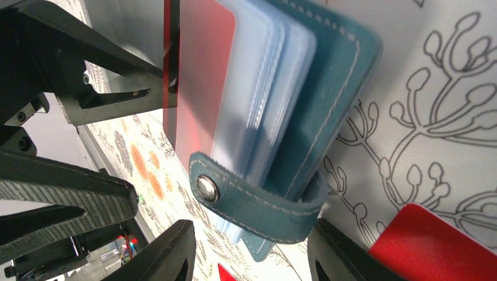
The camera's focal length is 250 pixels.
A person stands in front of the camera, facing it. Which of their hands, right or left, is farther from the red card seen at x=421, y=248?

right

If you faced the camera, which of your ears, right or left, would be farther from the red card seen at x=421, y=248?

right

